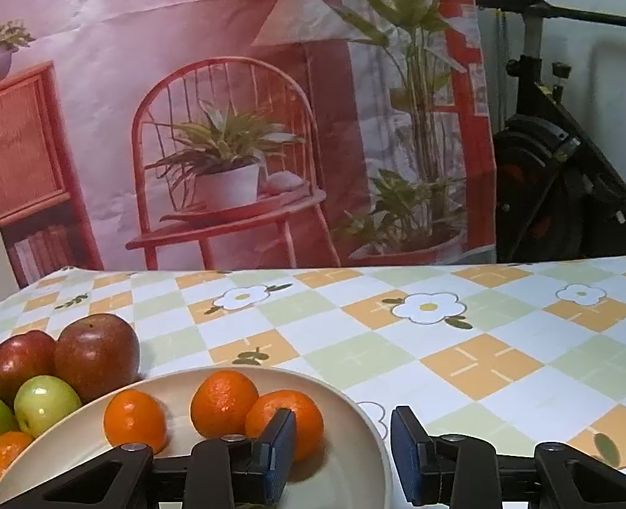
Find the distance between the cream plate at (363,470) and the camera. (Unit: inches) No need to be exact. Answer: around 6 inches
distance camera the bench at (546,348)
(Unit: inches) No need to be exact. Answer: around 10 inches
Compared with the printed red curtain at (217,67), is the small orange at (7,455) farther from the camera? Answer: no
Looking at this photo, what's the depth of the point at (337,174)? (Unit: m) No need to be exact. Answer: around 1.07 metres
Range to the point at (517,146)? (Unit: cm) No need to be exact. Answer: around 120 centimetres
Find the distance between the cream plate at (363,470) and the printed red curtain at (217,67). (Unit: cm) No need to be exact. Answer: around 93 centimetres
